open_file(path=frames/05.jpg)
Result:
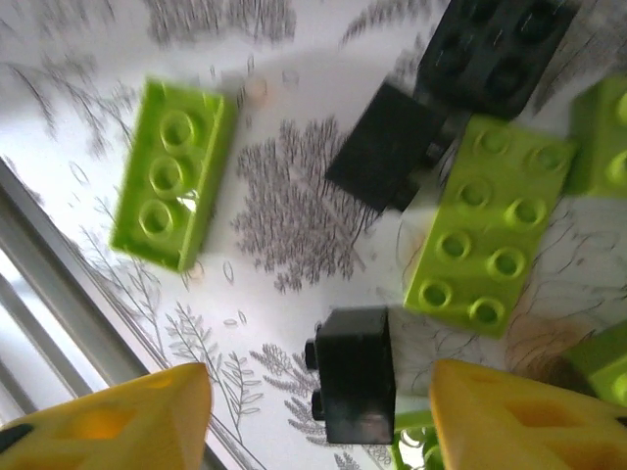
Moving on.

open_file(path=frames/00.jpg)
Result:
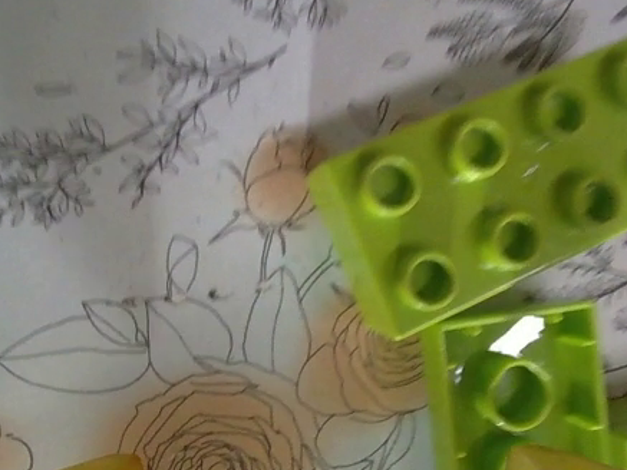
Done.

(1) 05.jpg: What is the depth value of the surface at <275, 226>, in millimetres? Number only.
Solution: 141
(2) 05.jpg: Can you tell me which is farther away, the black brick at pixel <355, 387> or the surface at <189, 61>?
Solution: surface at <189, 61>
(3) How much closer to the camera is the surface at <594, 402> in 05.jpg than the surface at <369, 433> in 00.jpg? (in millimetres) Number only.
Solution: 39
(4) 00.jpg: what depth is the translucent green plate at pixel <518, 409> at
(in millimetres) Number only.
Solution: 103
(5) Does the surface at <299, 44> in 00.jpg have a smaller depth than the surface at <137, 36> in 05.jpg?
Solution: yes
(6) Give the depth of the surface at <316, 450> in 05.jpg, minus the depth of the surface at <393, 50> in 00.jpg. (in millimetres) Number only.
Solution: 31
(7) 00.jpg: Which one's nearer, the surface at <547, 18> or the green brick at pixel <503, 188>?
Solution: green brick at pixel <503, 188>
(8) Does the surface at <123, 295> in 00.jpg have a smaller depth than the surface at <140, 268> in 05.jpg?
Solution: yes
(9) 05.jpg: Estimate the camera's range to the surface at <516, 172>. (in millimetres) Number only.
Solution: 112
